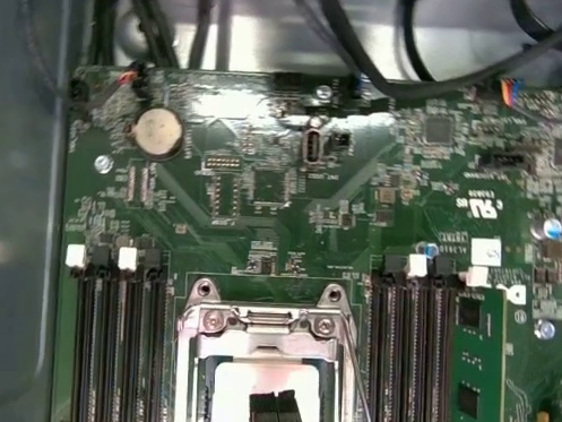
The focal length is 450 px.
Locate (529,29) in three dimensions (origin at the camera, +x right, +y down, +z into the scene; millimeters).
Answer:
(106, -77, 202)

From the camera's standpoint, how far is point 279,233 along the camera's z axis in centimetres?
19.5

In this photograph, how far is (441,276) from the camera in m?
0.185

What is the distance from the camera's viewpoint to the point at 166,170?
0.633 ft

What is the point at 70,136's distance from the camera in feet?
0.625

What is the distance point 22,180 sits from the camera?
15.7 cm

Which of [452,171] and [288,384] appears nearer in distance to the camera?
[288,384]

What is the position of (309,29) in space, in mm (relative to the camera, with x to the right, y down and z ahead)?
(13, -86, 219)

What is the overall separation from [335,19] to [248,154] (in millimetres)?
67

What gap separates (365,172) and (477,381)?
3.73 inches

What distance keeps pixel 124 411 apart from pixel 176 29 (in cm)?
17.6

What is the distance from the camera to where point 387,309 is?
0.192 m

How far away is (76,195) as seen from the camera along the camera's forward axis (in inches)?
7.42

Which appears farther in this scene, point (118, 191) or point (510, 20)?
point (510, 20)

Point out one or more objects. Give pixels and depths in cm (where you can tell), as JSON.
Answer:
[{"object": "thin wire locking lever", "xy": [361, 390]}, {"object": "cpu cover", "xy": [262, 323], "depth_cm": 18.5}]

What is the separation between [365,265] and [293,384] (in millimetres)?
59

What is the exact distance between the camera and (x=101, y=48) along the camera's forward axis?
21.0 cm

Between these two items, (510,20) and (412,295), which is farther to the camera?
(510,20)
